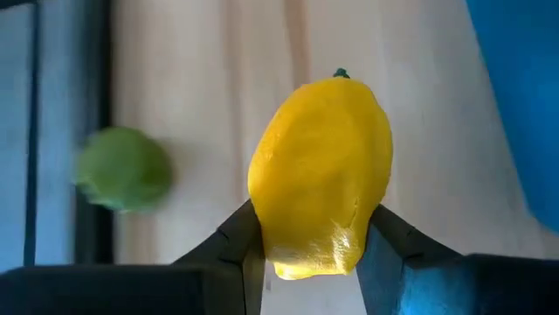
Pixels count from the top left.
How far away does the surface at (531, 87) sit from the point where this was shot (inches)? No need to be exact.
approx. 5 inches
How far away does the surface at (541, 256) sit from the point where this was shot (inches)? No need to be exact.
approx. 5 inches
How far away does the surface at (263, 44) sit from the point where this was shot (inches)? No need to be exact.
approx. 7 inches
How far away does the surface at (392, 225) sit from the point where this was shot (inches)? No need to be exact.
approx. 3 inches
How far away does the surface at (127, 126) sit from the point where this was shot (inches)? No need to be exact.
approx. 8 inches
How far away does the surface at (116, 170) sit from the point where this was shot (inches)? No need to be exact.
approx. 6 inches
